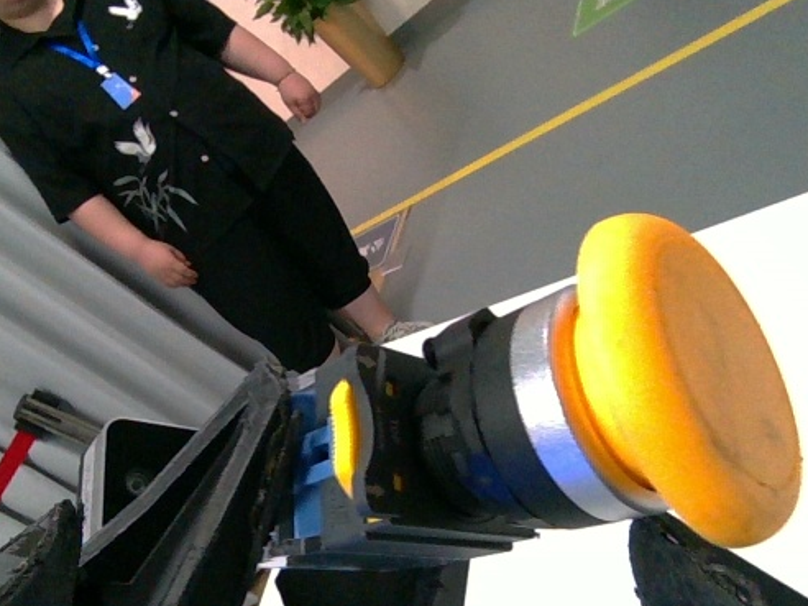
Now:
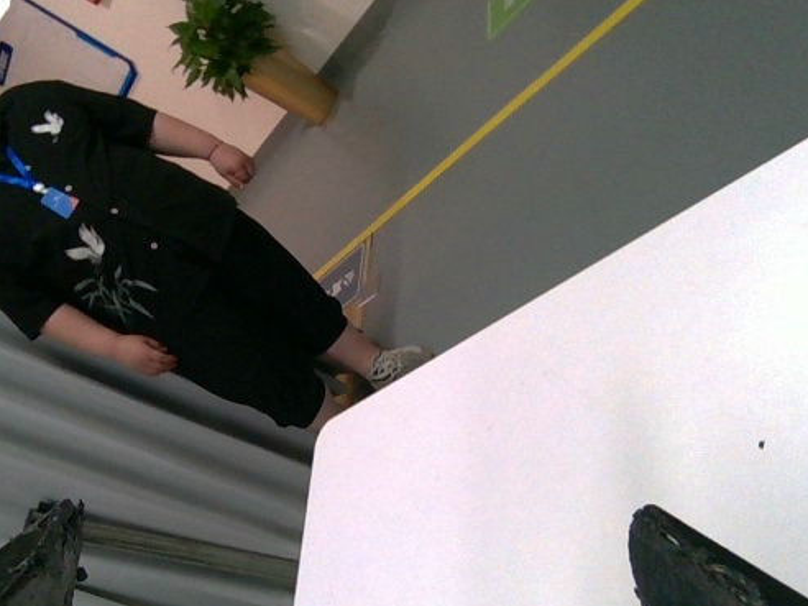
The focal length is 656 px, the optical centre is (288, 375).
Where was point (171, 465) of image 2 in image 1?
[168, 382]
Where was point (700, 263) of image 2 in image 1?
[785, 252]
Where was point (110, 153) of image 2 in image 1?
[181, 54]
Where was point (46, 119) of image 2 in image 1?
[125, 2]
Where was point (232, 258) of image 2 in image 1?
[276, 190]
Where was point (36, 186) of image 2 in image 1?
[101, 68]
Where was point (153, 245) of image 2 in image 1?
[204, 158]
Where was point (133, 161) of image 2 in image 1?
[202, 69]
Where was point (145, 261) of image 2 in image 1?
[191, 172]
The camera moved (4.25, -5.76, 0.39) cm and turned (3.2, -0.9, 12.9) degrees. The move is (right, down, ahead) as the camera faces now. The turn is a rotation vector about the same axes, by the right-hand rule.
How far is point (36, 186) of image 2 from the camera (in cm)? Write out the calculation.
Match in image 1: (101, 68)
Lens distortion: small
With the camera's turn undone = (101, 68) rotated by (-3.2, 0.9, -12.9) degrees = (58, 159)
Disparity in y = 159 - 186 = -27 px
Pixels from centre = 159 - 375 = -216 px
Depth = (focal length * move down - pixels from centre * move ahead) / disparity = (656 * (-5.76) - (-216) * 0.39) / (-27) = (-3778.56 - (-84.24)) / (-27) = -3694.32 / (-27) = 136.8 cm
